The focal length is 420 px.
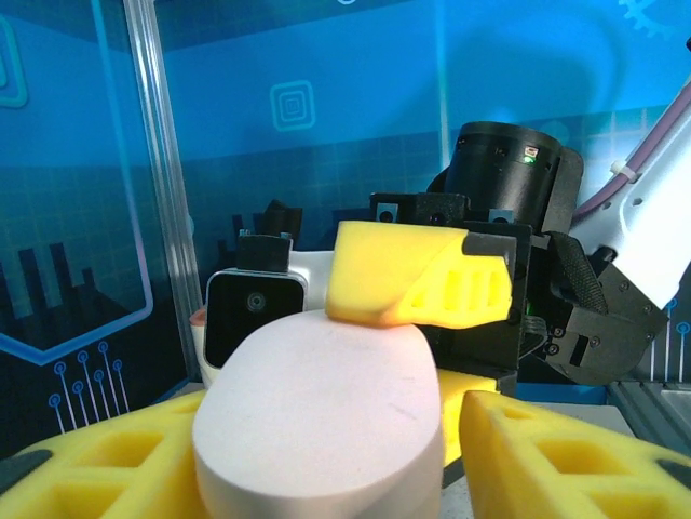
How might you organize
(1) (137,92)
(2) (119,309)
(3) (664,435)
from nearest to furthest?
1. (3) (664,435)
2. (2) (119,309)
3. (1) (137,92)

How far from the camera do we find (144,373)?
0.73m

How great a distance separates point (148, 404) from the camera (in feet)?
2.41

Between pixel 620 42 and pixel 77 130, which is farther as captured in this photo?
pixel 77 130

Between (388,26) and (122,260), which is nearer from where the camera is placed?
(388,26)

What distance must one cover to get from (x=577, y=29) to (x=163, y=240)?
748 millimetres

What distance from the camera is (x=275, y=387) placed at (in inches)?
2.68

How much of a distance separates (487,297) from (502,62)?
0.61m

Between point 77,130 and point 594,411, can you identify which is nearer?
point 594,411

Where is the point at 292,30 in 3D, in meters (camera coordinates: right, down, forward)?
(-0.087, -0.370, 0.678)

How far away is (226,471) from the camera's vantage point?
53 millimetres

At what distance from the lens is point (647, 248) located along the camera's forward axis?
233 millimetres

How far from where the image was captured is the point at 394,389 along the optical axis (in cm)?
7.0

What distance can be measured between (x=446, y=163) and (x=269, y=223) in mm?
304

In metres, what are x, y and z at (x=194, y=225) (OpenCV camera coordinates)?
(-0.287, -0.064, 0.801)

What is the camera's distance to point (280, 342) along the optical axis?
8.2cm

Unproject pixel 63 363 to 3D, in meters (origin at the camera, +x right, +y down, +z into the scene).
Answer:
(-0.400, 0.149, 0.589)

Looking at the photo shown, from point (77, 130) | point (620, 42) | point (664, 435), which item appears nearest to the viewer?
point (664, 435)

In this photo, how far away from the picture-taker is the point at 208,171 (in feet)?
2.52

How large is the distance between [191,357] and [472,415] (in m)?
0.83

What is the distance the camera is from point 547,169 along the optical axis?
21.4cm

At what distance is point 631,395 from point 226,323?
64.1cm
